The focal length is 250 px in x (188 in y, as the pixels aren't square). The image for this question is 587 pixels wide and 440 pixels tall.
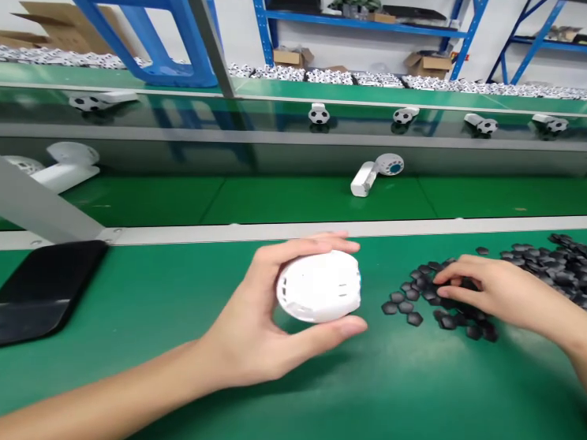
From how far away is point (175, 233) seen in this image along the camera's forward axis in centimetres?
45.4

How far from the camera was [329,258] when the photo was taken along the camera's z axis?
0.182 meters

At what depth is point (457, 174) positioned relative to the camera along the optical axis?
49.8 cm

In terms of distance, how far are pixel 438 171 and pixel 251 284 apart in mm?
534

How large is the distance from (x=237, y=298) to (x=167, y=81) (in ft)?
3.822

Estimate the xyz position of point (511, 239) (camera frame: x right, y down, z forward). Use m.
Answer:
(0.367, 0.051, 0.341)

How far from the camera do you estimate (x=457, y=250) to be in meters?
0.346

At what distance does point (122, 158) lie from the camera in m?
0.683

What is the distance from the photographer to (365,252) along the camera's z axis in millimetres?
378

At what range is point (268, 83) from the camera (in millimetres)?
2360

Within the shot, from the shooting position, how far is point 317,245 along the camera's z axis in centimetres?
17.9

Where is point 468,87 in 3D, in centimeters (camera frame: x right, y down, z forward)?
(143.7, -149.8, 163.8)

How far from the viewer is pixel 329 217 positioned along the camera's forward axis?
1.500ft

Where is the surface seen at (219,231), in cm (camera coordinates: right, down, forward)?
(-11.0, 2.3, 45.1)

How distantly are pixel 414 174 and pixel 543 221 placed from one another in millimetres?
291
